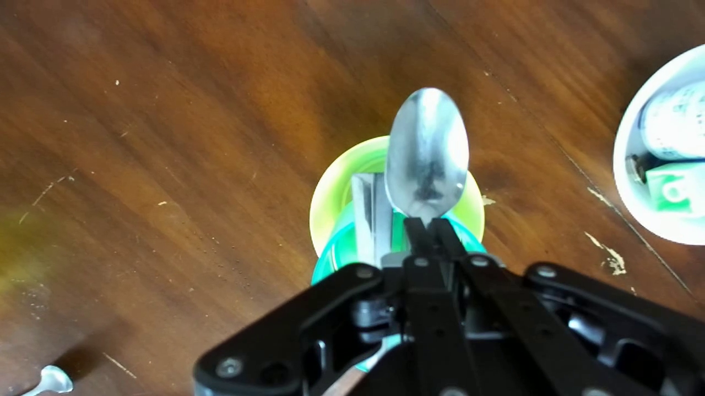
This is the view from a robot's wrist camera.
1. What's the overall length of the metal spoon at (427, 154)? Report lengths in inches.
Best guess, 2.0 inches.
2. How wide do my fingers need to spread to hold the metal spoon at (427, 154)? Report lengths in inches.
About 1.3 inches.
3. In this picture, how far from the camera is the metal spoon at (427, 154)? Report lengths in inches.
Roughly 6.4 inches from the viewpoint.
